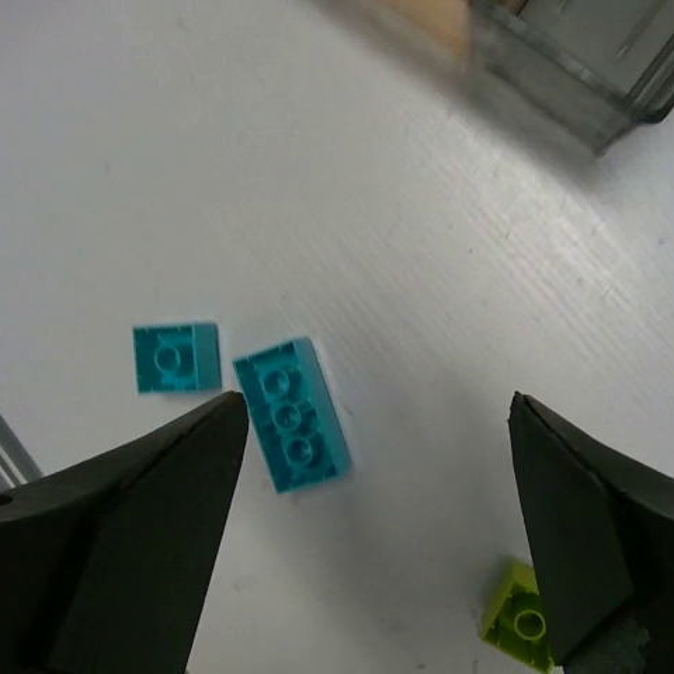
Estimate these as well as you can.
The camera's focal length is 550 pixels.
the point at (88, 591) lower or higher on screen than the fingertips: lower
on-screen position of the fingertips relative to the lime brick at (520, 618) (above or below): above
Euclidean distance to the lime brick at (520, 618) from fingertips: 5.5 inches
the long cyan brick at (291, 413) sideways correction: left by 1.7 inches
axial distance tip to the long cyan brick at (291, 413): 2.0 inches
